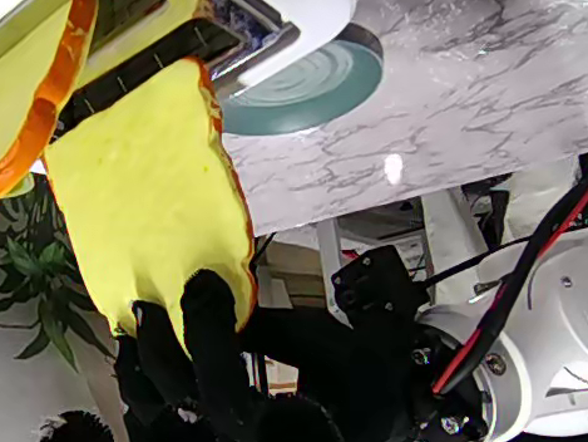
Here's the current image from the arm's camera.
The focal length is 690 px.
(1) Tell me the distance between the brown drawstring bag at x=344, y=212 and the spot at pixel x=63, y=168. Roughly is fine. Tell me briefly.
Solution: The camera can't see the brown drawstring bag from here.
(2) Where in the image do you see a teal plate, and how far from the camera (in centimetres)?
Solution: x=309, y=86, 70 cm
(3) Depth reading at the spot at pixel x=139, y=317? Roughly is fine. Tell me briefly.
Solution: The spot at pixel x=139, y=317 sits about 31 cm away.
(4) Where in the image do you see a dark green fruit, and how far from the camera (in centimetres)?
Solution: This photo doesn't show any dark green fruit.
